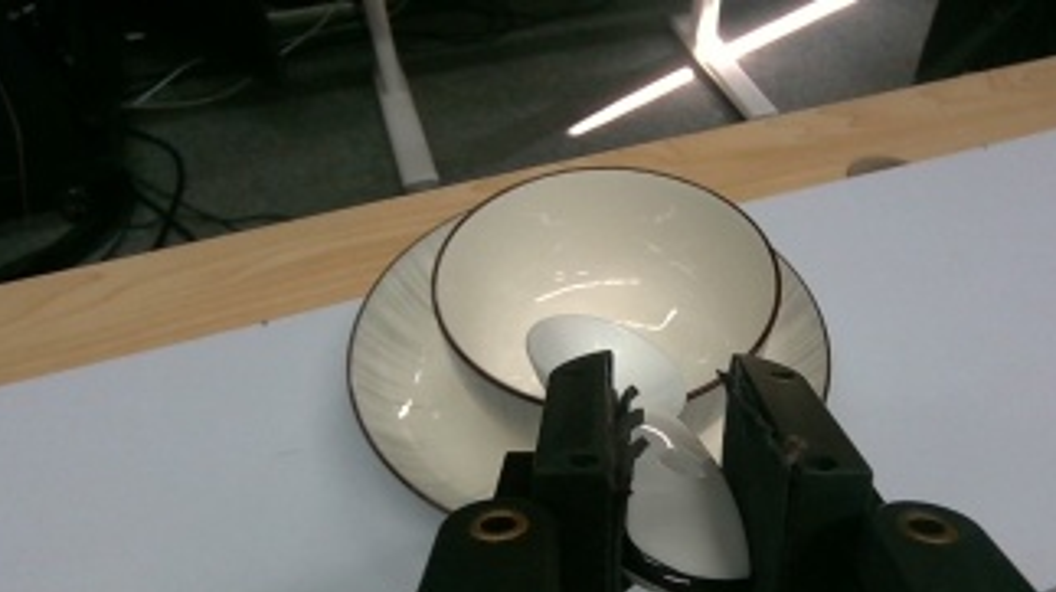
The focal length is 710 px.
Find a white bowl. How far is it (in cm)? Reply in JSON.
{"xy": [622, 246], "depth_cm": 27.6}
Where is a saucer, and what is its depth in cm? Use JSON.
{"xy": [442, 420], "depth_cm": 27.3}
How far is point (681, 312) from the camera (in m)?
0.274
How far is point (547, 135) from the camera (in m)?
1.508
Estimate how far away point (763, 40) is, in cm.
172.2
